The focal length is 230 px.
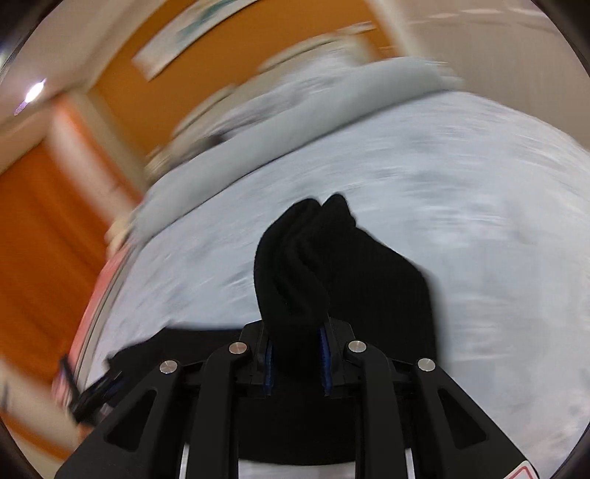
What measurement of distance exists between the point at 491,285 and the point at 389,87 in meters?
0.72

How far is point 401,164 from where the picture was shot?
1.310 ft

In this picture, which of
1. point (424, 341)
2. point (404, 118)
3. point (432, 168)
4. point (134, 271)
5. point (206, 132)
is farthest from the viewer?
point (206, 132)

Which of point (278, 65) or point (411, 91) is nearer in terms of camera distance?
point (411, 91)

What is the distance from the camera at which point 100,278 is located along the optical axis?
1653 mm

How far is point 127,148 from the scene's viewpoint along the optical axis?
177.8 centimetres

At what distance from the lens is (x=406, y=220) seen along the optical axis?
0.992ft

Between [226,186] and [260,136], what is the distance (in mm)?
263

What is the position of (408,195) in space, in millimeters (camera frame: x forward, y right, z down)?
(333, 180, -85)

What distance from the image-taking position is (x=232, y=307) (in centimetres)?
37.4

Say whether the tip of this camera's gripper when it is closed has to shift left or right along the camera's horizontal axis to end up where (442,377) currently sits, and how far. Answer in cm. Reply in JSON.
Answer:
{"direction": "right", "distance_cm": 4.6}

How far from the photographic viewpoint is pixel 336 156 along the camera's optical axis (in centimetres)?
56.4

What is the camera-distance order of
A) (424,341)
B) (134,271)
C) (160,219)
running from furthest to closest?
(160,219) > (134,271) > (424,341)

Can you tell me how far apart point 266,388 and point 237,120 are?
1426 mm

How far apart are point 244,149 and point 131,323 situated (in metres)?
0.77

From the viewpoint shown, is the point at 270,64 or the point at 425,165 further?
the point at 270,64

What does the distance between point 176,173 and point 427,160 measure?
120.8 cm

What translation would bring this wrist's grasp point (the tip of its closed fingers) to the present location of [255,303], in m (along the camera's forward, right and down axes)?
(0.224, -0.067, 0.052)

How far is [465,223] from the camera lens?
241 mm

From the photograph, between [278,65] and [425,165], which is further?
[278,65]

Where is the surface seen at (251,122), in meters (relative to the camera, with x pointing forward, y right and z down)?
(1.171, -0.264, -0.728)

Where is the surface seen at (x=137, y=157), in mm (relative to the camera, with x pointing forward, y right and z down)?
(1917, -1740, -984)

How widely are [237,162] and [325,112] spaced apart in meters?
0.40

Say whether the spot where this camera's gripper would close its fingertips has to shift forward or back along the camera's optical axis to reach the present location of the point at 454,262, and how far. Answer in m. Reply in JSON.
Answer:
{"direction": "forward", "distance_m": 0.092}

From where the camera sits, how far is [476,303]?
0.18m

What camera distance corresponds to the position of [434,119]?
17.94 inches

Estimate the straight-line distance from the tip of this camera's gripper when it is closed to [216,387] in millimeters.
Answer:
79
